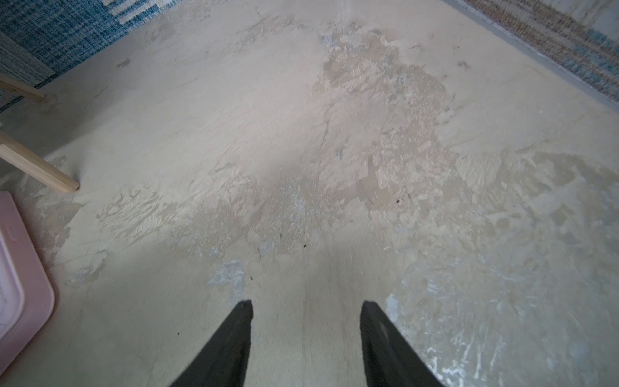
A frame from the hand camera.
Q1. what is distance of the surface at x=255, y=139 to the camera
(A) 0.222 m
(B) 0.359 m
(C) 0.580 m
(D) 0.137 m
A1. (A)

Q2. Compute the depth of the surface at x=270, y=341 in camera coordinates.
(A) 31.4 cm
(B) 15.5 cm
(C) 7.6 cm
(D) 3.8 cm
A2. (B)

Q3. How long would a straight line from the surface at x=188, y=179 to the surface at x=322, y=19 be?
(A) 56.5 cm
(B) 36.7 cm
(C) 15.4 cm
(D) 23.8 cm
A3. (D)

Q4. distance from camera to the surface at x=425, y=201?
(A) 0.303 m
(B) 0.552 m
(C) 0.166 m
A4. (C)

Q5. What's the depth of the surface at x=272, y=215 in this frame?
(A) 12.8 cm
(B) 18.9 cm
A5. (B)

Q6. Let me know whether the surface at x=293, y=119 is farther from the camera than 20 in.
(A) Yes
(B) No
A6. (B)

